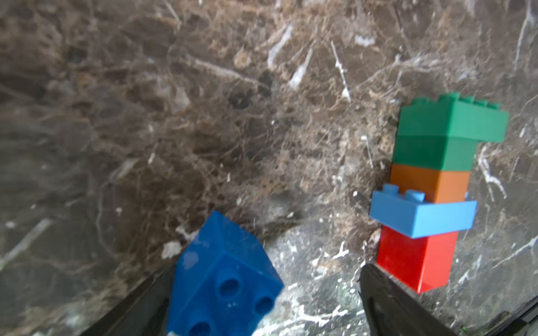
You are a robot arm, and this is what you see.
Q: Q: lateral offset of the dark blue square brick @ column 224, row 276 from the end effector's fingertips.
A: Left 1.4cm.
